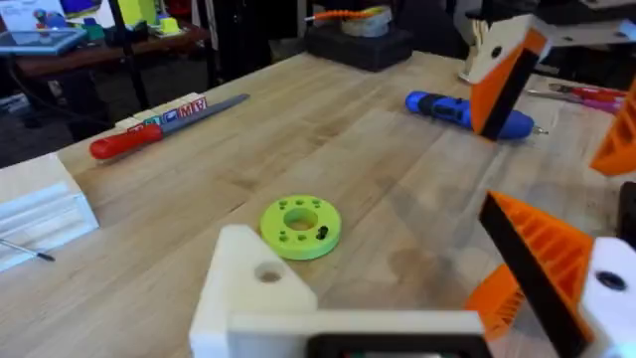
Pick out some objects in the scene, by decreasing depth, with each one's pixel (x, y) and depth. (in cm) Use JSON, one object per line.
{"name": "blue tablet", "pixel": [47, 42], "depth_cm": 127.0}
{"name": "black plastic box", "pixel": [329, 42], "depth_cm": 86.3}
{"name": "blue electric screwdriver", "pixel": [518, 125], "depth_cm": 55.1}
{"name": "lime green plastic disc", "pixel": [297, 227], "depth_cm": 41.1}

